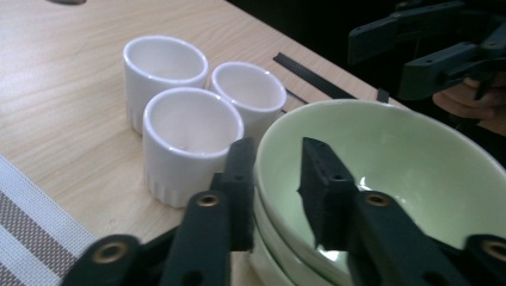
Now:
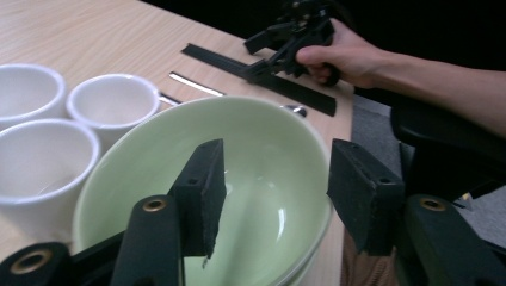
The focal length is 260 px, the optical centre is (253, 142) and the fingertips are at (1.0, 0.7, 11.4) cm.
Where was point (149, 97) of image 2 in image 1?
[277, 90]
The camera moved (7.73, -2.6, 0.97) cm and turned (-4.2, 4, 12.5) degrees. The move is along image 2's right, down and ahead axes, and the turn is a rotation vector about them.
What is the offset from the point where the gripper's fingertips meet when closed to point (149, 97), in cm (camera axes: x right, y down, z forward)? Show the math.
Match in image 1: (277, 90)
Lens distortion: small
Without the rotation = (277, 90) rotated by (4.2, -4, -12.5) degrees = (245, 68)
Parallax in x = 245 − 149 = 96 px
Pixels from centre = 245 − 253 = -8 px
Depth = (focal length × move right − pixels from centre × move ahead) ÷ parallax = (260 × 7.73 − (-8) × 0.97) ÷ 96 = (2009.8 − (-7.76)) ÷ 96 = 2017.56 ÷ 96 = 21.0 cm
Right of the camera = (x − centre x) × depth ÷ focal length = (149 − 253) × 21.0 ÷ 260 = -8.4 cm
Down from the camera = (y − centre y) × depth ÷ focal length = (97 − 142) × 21.0 ÷ 260 = -3.6 cm
From the fingertips = (right, down, depth) − fingertips = (-8.4, -3.6, 21.0) − (1.0, 0.7, 11.4) = (-9.4, -4.3, 9.6) cm
Between the fingers? no
